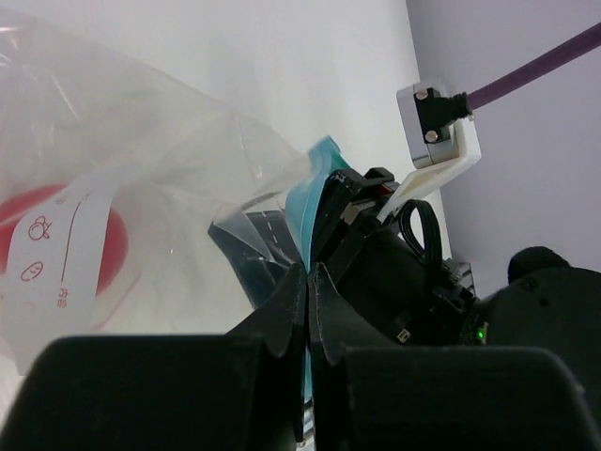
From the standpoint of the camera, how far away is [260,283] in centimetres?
22.3

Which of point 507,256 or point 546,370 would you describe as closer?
point 546,370

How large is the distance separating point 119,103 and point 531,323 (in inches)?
13.30

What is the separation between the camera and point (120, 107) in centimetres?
31.7

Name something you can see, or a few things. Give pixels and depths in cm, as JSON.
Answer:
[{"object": "red fruit", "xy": [114, 246], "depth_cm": 29.4}]

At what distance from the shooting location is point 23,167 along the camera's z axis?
0.891ft

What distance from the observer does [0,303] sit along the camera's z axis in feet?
0.745

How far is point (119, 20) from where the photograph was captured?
1.050 feet

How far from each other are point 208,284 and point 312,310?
277 mm

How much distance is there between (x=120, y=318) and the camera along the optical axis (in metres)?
0.307

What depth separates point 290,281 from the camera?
0.121 meters

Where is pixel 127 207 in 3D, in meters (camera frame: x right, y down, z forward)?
(-0.151, -0.016, 0.309)

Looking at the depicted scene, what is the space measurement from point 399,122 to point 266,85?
24.5 centimetres

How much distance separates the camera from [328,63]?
0.478m

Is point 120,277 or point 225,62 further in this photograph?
point 225,62

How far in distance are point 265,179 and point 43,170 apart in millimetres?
203

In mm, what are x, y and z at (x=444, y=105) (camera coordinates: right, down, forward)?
(61, -53, 160)

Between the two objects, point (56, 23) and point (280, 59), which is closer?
point (56, 23)
